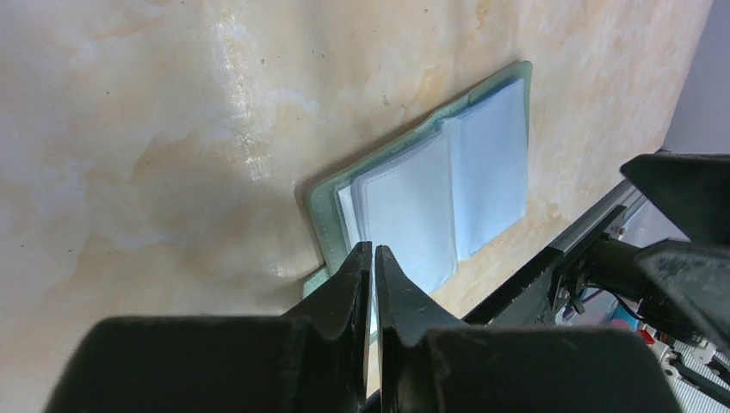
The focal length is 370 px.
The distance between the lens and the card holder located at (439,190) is 18.9cm.
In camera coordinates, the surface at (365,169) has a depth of 15.5cm.
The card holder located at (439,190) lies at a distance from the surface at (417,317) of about 11.8cm.
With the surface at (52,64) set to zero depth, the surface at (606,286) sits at 35.3cm.
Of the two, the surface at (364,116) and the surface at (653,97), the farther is the surface at (653,97).
